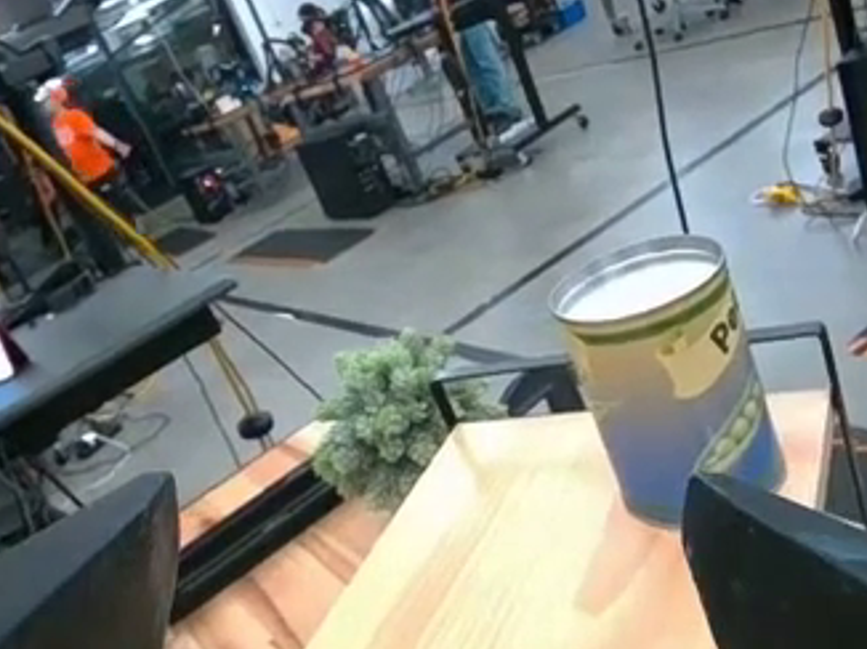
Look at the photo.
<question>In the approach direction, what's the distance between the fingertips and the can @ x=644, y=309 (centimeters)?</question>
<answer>19.4 centimeters</answer>
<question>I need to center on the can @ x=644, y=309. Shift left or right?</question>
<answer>Right</answer>
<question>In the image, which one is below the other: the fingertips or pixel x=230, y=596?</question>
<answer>Pixel x=230, y=596</answer>
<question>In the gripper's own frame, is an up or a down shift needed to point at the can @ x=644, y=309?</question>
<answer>Down</answer>
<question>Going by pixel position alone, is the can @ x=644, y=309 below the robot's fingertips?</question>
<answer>No</answer>
